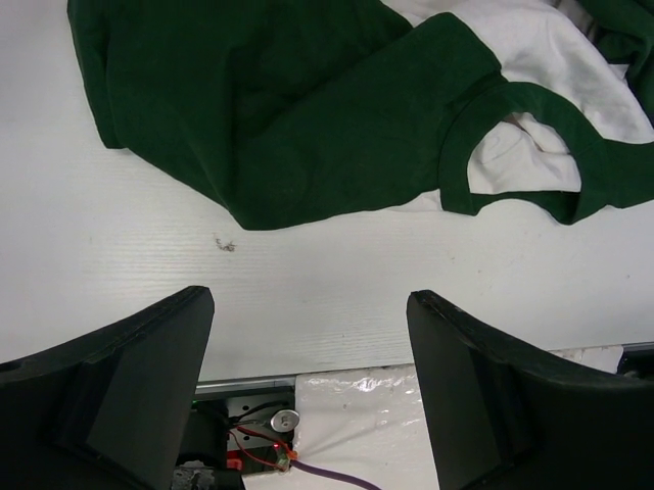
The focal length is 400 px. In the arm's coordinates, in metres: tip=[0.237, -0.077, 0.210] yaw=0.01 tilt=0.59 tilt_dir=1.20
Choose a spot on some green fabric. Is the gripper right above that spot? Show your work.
Green fabric: pixel (625, 20)
Where the gripper would land: (265, 206)
Gap right in the picture ≈ 0.253 m
Gap up in the picture ≈ 0.125 m
Picture right, in the arm's axes = (cos(yaw), sin(yaw)) = (cos(0.01), sin(0.01)) = (1.000, 0.010)
Picture up, in the arm's axes = (-sin(yaw), cos(yaw)) = (-0.010, 1.000)
Move = gap right * picture right + gap up * picture up = 0.253 * (1.000, 0.010) + 0.125 * (-0.010, 1.000) = (0.252, 0.128) m
New position = tip + move = (0.237, -0.077) + (0.252, 0.128) = (0.489, 0.051) m
Distance to move = sqrt(0.252^2 + 0.128^2) = 0.283 m
Lined up (within 0.02 m)? 0.283 >= 0.02, so no
